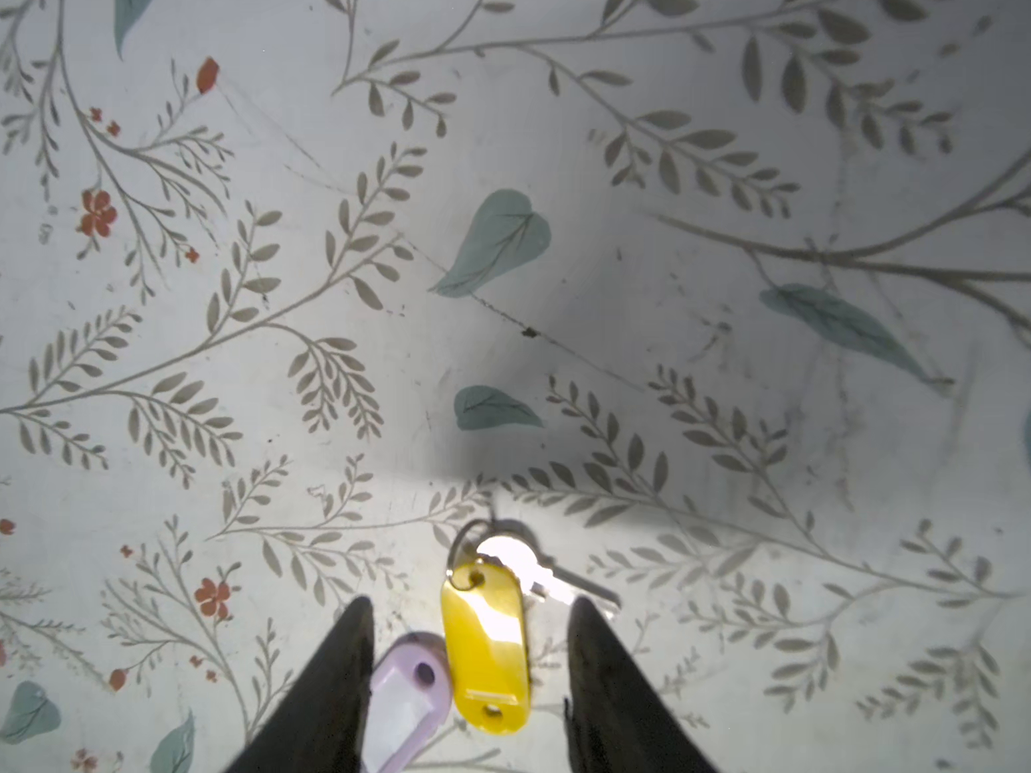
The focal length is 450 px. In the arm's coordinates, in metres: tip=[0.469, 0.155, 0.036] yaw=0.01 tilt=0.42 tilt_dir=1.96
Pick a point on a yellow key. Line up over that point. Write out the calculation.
Yellow key: pixel (483, 625)
Spot straight below the gripper: (492, 570)
Error right in the image ~ -0.002 m
Error up in the image ~ -0.014 m
Image right, in the arm's axes = (cos(yaw), sin(yaw)) = (cos(0.01), sin(0.01)) = (1.000, 0.010)
Image up, in the arm's axes = (-sin(yaw), cos(yaw)) = (-0.010, 1.000)
Move = error right * image right + error up * image up = -0.002 * (1.000, 0.010) + (-0.014) * (-0.010, 1.000) = (-0.002, -0.014) m
Goal = tip + move = (0.469, 0.155) + (-0.002, -0.014) = (0.467, 0.141) m
Length of the move = sqrt((-0.002)**2 + (-0.014)**2) = 0.014 m
Lined up before moving (within 0.02 m)? 0.014 < 0.02, so yes
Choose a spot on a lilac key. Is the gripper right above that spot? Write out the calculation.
Lilac key: pixel (408, 708)
Spot straight below the gripper: (492, 570)
Error right in the image ~ -0.023 m
Error up in the image ~ -0.041 m
Image right, in the arm's axes = (cos(yaw), sin(yaw)) = (cos(0.01), sin(0.01)) = (1.000, 0.010)
Image up, in the arm's axes = (-sin(yaw), cos(yaw)) = (-0.010, 1.000)
Move = error right * image right + error up * image up = -0.023 * (1.000, 0.010) + (-0.041) * (-0.010, 1.000) = (-0.023, -0.041) m
Goal = tip + move = (0.469, 0.155) + (-0.023, -0.041) = (0.446, 0.114) m
Length of the move = sqrt((-0.023)**2 + (-0.041)**2) = 0.047 m
Lined up (within 0.02 m)? 0.047 >= 0.02, so no
